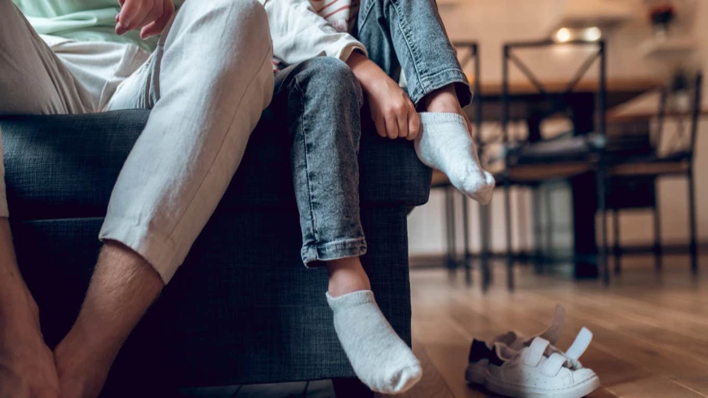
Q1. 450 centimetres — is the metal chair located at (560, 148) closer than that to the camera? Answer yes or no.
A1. Yes.

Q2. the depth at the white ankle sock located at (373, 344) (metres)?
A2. Approx. 1.091 metres.

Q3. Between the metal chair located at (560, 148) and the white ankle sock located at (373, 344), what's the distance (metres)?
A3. Approx. 1.846 metres.

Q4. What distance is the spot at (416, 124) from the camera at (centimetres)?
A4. Approx. 126.4 centimetres.

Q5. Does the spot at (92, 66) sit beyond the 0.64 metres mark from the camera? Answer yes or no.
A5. Yes.

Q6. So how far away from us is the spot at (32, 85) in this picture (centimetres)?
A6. Approx. 129.8 centimetres.

